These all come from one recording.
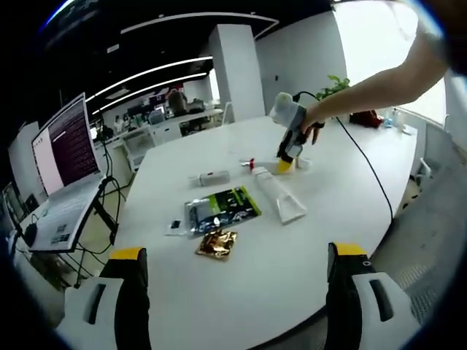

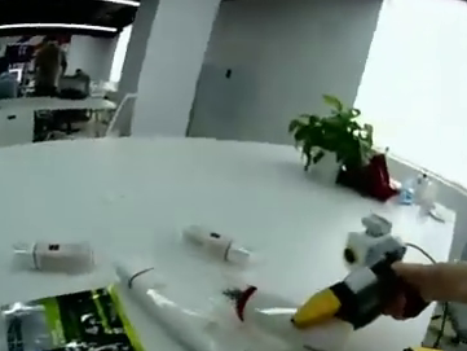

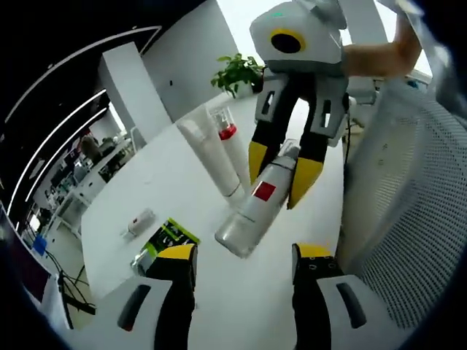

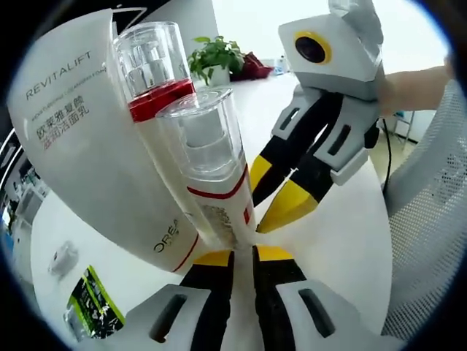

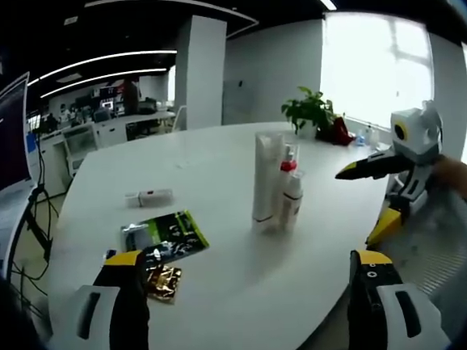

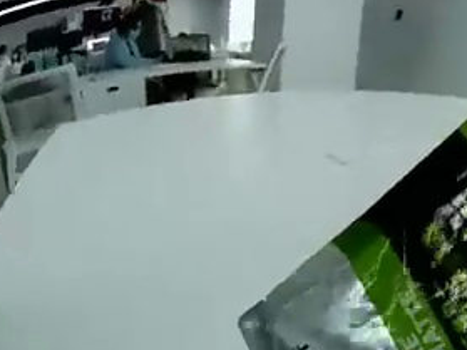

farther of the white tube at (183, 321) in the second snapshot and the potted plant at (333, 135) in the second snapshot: potted plant
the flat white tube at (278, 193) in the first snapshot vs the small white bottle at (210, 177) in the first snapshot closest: flat white tube
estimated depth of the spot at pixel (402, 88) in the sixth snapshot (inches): 120.8
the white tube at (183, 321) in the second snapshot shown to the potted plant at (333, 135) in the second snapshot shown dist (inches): 37.1
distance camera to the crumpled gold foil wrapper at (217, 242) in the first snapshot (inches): 10.3
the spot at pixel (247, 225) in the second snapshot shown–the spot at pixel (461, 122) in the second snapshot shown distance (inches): 89.9
